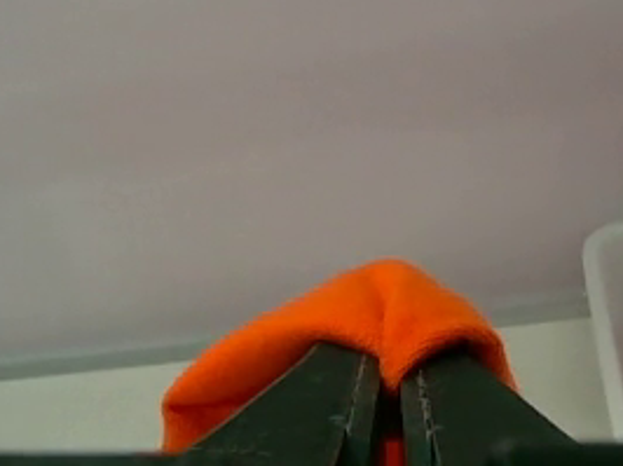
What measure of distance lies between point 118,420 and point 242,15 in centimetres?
40.5

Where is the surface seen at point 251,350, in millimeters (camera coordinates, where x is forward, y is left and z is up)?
(117, 7, -14)

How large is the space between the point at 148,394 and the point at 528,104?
0.448m

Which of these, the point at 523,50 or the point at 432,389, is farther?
the point at 523,50

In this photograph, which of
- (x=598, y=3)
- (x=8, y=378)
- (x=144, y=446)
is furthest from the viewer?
(x=8, y=378)

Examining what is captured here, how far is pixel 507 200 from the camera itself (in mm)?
793

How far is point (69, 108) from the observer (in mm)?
767

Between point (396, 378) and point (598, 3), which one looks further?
point (598, 3)

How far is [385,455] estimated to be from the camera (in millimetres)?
101

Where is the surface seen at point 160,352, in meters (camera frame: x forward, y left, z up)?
(0.938, 0.147, -0.117)

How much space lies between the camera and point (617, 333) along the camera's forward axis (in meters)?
0.703

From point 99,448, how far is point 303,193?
298 millimetres

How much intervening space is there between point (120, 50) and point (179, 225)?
18.2 centimetres

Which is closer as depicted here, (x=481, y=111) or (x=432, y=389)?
(x=432, y=389)

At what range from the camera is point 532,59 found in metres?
0.699

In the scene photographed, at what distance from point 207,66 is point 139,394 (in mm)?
342

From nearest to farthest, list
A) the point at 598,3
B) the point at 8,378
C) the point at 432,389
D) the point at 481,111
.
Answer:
the point at 432,389 < the point at 598,3 < the point at 481,111 < the point at 8,378

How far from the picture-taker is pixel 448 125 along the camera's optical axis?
0.747m

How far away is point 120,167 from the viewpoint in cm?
80.3

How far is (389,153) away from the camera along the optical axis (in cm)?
77.0

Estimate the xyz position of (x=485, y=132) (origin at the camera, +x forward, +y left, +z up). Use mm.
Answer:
(747, -144, 83)

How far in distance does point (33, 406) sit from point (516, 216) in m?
0.495

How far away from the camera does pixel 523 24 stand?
2.230 ft
